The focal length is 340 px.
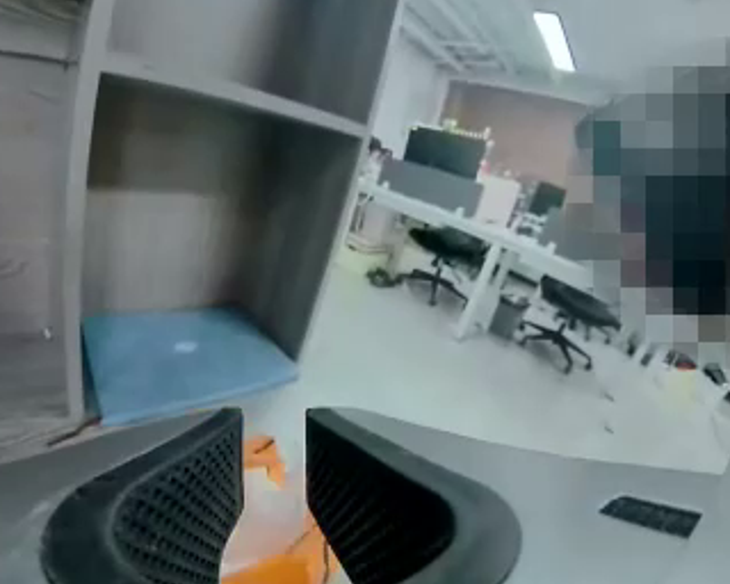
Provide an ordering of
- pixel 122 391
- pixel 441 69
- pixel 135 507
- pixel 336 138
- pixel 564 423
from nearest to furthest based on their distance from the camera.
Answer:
1. pixel 135 507
2. pixel 122 391
3. pixel 336 138
4. pixel 564 423
5. pixel 441 69

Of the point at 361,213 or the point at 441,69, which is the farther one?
the point at 441,69

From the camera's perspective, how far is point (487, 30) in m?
3.35

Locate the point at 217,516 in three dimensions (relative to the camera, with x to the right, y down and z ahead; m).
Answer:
(-0.038, 0.066, 0.086)

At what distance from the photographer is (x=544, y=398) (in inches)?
83.70

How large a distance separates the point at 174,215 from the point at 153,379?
181 mm

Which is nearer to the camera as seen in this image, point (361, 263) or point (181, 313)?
point (181, 313)

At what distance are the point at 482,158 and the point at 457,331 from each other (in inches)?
47.09

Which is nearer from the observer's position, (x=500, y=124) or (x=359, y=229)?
(x=359, y=229)

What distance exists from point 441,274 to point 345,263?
90.9cm

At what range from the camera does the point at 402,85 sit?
3945mm

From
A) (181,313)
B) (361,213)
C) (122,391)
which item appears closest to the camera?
(122,391)

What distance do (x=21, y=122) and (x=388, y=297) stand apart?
105.05 inches

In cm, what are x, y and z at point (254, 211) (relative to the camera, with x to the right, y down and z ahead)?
(-14.0, -10.4, 41.8)

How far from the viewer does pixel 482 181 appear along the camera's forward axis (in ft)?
7.53

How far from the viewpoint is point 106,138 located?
0.777ft

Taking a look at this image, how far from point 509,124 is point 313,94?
482.8 centimetres

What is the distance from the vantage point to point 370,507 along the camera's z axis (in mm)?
78

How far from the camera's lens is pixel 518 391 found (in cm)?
211.0

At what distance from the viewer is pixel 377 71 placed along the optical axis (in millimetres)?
303

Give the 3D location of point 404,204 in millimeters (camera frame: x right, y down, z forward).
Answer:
(310, -644, 2564)

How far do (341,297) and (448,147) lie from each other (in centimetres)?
133.2

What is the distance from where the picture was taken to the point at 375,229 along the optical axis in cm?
307.4
